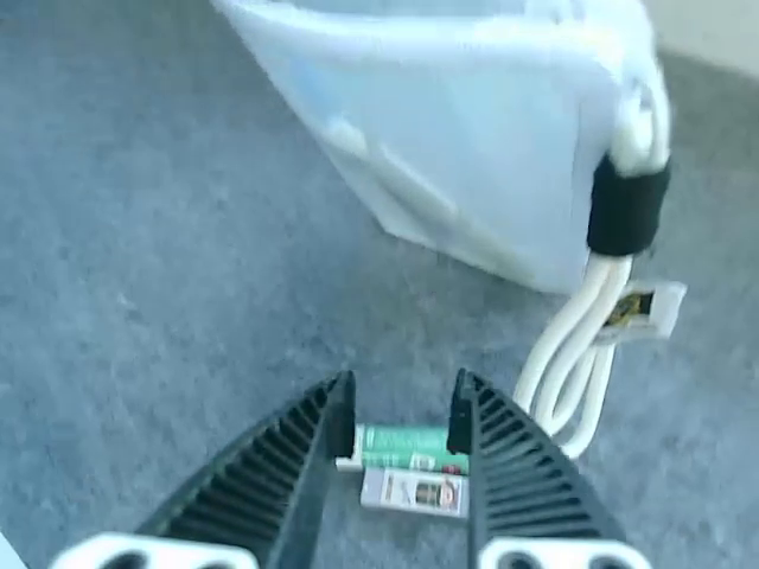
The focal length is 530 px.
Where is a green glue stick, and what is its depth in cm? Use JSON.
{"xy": [381, 447], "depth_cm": 24.5}
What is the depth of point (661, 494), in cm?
24.2
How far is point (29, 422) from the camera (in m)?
0.281
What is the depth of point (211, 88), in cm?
42.6
